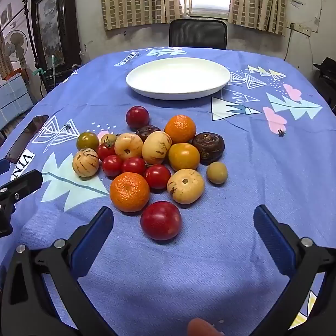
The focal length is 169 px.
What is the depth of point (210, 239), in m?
0.164
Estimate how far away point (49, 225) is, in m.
0.157
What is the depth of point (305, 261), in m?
0.048
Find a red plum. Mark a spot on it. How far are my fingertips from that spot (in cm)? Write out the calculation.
Where the fingertips would meet: pixel (185, 205), depth ≈ 12.9 cm
Red plum: pixel (160, 220), depth ≈ 14.6 cm
Ahead = object depth - fingertip depth = 14.6 - 12.9 = 1.7 cm
Right of the fingertips ≈ -2.3 cm
Down from the fingertips ≈ 2.0 cm
Distance = sqrt(ahead^2 + right^2 + down^2) = sqrt(1.7^2 + (-2.3)^2 + 2.0^2) = 3.5 cm
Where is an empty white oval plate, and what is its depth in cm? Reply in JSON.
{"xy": [143, 90], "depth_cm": 30.7}
